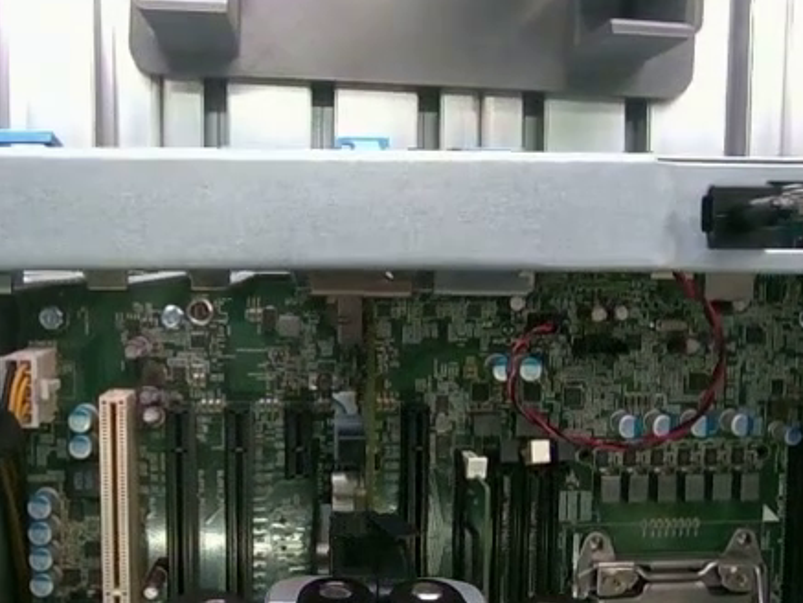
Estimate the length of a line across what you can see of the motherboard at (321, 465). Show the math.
Actual size ~ 27.3 cm
Opposite edges: (27, 461), (784, 472)
Apparent size = sqrt((784 - 27)**2 + (472 - 461)**2) = 757 px
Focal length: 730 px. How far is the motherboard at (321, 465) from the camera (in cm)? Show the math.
Depth = focal length * actual size / apparent size = 730 * 27.3 / 757 = 26.3 cm
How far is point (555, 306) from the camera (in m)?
0.255
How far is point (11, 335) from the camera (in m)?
0.248
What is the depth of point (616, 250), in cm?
10.4
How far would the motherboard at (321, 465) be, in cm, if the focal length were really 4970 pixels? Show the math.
Depth = focal length * actual size / apparent size = 4970 * 27.3 / 757 = 179.2 cm
